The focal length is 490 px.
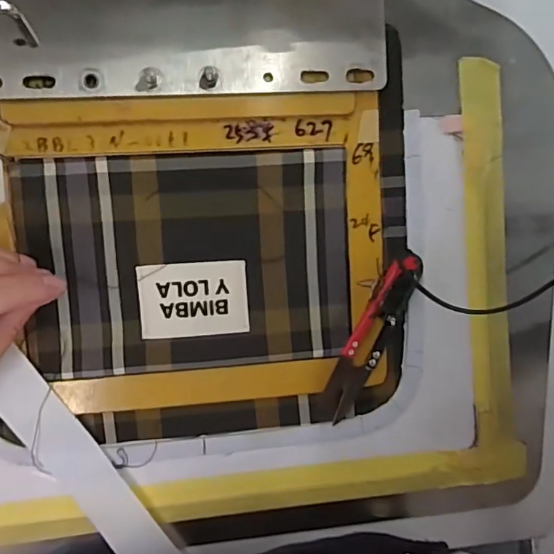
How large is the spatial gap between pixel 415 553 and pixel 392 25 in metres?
0.298

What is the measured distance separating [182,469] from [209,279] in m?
0.112

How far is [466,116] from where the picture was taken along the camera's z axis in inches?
11.54

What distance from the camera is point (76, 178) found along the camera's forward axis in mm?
267

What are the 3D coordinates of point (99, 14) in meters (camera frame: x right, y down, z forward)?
(-0.089, -0.132, 0.253)

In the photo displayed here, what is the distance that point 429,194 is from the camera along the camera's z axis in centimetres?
29.5

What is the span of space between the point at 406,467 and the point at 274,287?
13.7cm

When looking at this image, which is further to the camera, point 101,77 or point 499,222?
point 499,222

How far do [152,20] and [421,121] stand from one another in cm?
15.8

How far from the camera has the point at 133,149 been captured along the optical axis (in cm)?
26.8

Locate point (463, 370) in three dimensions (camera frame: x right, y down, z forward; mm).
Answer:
(114, 57, 301)

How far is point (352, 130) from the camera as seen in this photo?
282 mm

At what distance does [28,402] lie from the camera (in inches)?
10.49

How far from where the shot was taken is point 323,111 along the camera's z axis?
277mm

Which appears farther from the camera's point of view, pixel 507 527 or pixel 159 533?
pixel 507 527

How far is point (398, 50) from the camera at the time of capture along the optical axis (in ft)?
0.947

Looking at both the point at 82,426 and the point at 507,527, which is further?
the point at 507,527

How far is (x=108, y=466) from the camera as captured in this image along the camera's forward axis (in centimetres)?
27.3

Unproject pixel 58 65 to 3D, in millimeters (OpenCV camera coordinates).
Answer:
(-109, -106, 250)

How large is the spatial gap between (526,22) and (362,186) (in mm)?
143

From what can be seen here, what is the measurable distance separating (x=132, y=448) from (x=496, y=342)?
0.738ft
